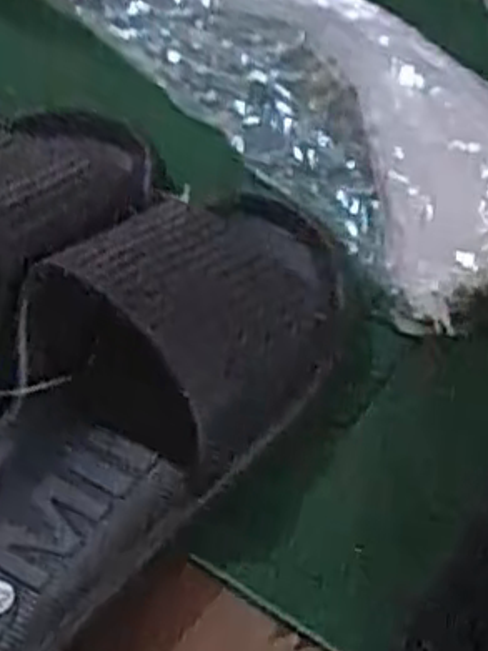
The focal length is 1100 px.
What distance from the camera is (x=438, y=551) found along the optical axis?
412mm

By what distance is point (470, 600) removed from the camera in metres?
0.398

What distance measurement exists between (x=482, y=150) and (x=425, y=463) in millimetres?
149

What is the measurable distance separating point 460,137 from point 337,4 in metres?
0.135

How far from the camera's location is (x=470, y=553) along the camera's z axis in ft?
1.331

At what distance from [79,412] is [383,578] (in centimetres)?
13.9

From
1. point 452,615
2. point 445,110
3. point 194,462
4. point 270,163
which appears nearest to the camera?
point 452,615

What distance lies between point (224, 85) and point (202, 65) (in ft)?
0.049

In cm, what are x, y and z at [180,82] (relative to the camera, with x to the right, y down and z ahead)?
(-3.2, -12.6, 60.6)

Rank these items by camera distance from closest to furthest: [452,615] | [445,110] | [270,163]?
[452,615]
[445,110]
[270,163]

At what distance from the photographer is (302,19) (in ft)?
1.937

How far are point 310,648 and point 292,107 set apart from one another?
0.968ft

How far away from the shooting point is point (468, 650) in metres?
0.391

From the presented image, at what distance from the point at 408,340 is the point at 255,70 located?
0.193m

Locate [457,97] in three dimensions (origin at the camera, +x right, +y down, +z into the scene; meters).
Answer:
(0.098, -0.103, 0.515)

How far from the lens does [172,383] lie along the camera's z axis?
441mm

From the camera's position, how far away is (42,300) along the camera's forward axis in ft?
1.493

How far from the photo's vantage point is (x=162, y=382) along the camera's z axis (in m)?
0.442

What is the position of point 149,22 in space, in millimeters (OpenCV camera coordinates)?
(-49, -157, 613)

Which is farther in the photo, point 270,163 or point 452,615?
point 270,163

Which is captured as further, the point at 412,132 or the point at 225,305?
the point at 412,132

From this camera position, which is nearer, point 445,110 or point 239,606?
point 239,606

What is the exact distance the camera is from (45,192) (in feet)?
1.636
